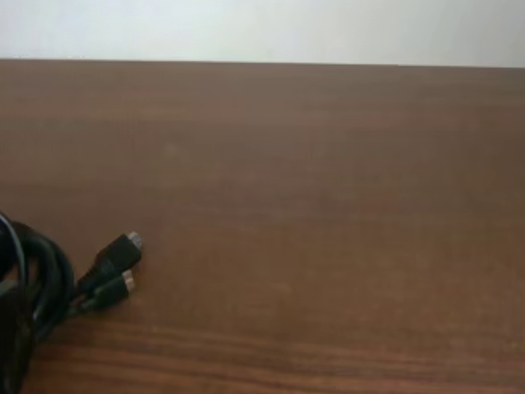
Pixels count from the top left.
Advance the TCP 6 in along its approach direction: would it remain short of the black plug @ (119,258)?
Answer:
Yes.
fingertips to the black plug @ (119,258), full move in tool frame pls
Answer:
Left 10.9 cm, down 13.8 cm, forward 19.2 cm.
